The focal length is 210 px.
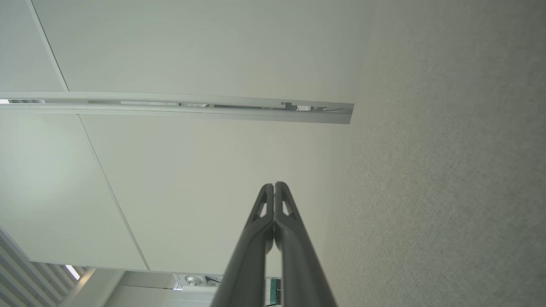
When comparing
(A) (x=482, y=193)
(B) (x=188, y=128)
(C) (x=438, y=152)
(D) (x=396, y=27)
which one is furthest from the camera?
(B) (x=188, y=128)

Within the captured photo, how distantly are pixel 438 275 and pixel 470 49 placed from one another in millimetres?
176

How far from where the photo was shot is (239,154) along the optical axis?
795 millimetres

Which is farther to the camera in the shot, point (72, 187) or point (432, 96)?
point (72, 187)

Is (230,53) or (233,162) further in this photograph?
(233,162)

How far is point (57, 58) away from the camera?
655mm

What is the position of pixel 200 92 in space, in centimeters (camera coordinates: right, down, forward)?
(-24.2, -25.5, 70.0)

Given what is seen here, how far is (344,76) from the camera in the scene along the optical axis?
2.164ft

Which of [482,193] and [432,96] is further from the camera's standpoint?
[432,96]

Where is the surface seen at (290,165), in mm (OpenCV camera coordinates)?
(66, -13, 809)

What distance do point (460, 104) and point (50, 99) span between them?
1092mm

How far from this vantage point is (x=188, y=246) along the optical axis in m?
1.035

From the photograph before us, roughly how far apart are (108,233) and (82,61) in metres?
0.768

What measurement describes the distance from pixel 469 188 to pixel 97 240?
4.585 ft

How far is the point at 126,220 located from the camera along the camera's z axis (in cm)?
97.2

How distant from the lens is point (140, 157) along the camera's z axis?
814mm

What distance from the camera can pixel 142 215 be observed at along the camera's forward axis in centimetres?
95.5

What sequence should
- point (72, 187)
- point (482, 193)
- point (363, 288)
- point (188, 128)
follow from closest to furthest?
point (482, 193) < point (363, 288) < point (188, 128) < point (72, 187)

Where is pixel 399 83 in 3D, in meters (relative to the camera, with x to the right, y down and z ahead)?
(0.141, -0.095, 0.232)

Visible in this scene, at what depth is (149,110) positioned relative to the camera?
0.727 meters

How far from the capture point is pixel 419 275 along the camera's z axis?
188 mm

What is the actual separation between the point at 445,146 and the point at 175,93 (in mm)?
748

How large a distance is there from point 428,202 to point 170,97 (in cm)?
76.1
